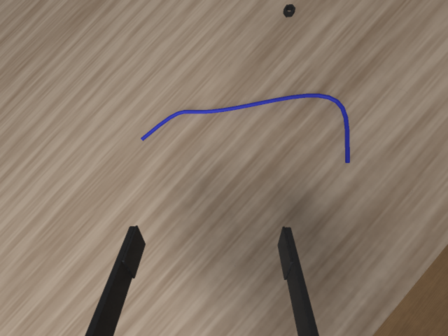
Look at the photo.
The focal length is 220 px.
What is the lateral distance, with direction, from the gripper tips to the nut?
A: right: 6.9 cm
B: left: 6.9 cm
A: right: 6.9 cm

Left or right of the claw is the spot at pixel (320, 148)?
A: left
B: right
B: right

Exercise: find the lateral displacement from the fingertips to the spot at pixel (14, 265).
A: right: 18.7 cm
B: left: 18.7 cm
B: left: 18.7 cm

How far is the spot at pixel (303, 229) displaced sideways from the gripper fingers?
A: right: 7.0 cm
B: left: 7.0 cm
A: right: 7.0 cm

How far should the end effector advance along its axis to be level with the nut?
A: 38.3 cm
B: 18.8 cm
B: 18.8 cm

